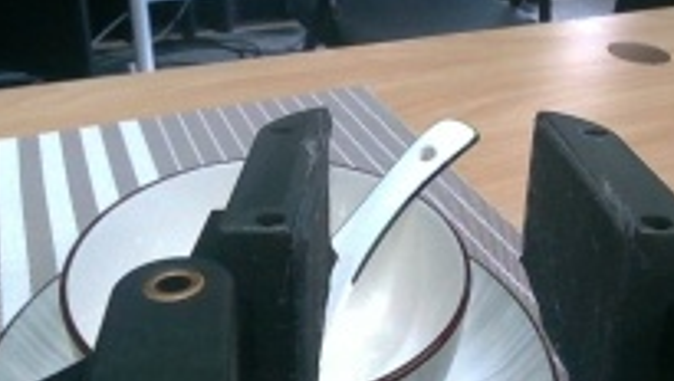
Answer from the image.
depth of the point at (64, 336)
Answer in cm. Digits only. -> 25.5
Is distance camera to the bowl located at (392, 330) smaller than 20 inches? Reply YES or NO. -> YES.
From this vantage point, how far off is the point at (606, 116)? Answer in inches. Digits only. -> 18.2
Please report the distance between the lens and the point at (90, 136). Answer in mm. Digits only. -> 422
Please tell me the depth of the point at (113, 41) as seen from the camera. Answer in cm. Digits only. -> 202.1
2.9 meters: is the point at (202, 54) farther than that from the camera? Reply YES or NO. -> NO.
